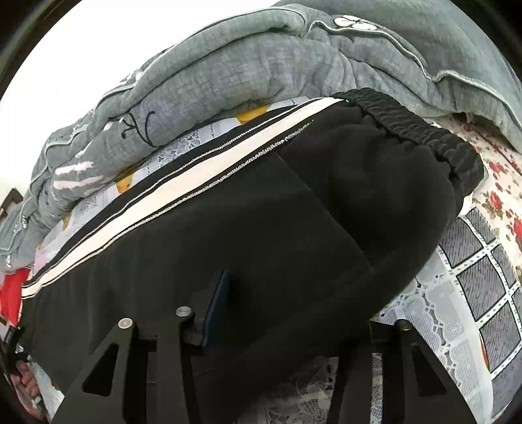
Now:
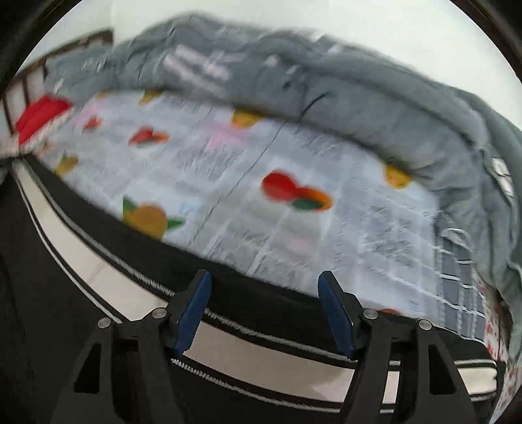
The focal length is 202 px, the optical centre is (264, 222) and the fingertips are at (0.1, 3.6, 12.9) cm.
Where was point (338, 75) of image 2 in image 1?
[147, 91]
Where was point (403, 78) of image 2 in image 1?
[186, 44]
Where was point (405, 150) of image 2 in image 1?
[238, 90]
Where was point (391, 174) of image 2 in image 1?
[249, 116]
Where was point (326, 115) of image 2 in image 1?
[164, 127]
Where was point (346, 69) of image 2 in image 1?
[147, 83]
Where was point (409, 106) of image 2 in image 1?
[207, 58]
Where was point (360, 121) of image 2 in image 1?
[186, 106]
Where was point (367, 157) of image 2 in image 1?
[220, 124]
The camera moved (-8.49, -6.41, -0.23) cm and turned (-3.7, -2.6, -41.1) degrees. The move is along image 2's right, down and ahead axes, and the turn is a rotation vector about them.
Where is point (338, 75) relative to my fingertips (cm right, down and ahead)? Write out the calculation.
In image 1: (147, 91)
Lens distortion: too large to triangulate
Estimated depth ≈ 18.9 cm
Right of the camera ≈ 9.2 cm
Down from the camera ≈ -18.2 cm
Offset = (right, down, depth) - fingertips = (9.2, -18.2, 18.9) - (0.1, 3.6, 12.9) = (9.1, -21.8, 6.0) cm
Is that point where the fingertips would close? no
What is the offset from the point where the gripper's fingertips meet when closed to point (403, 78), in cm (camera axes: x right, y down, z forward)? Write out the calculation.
In image 1: (186, 44)
Lens distortion: too large to triangulate
Estimated depth ≈ 14.9 cm
Right of the camera ≈ 16.5 cm
Down from the camera ≈ -17.0 cm
Offset = (right, down, depth) - fingertips = (16.5, -17.0, 14.9) - (0.1, 3.6, 12.9) = (16.4, -20.6, 2.0) cm
Is that point where the fingertips would close? no
